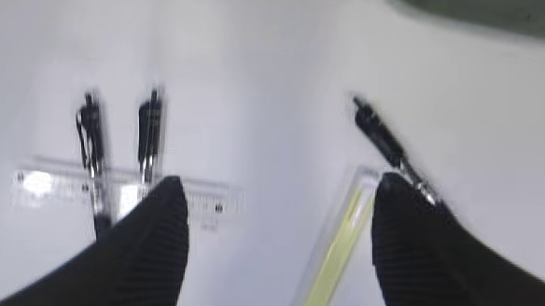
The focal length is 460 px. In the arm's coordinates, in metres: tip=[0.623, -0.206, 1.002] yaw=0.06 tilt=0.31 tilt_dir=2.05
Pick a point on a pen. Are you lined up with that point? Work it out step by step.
Pen: at (89, 114)
Going straight down, the gripper lands at: (309, 85)
Error right in the image ≈ -0.160 m
Error up in the image ≈ -0.021 m
Image right, in the arm's axes = (cos(yaw), sin(yaw)) = (cos(0.06), sin(0.06)) = (0.998, 0.060)
Image up, in the arm's axes = (-sin(yaw), cos(yaw)) = (-0.060, 0.998)
Move = error right × image right + error up × image up = -0.160 × (0.998, 0.060) + (-0.021) × (-0.060, 0.998) = (-0.158, -0.031) m
Goal = tip + move = (0.623, -0.206) + (-0.158, -0.031) = (0.465, -0.237) m
Distance to move = √((-0.158)² + (-0.031)²) = 0.161 m
Lined up (within 0.02 m)? 0.161 ≥ 0.02, so no
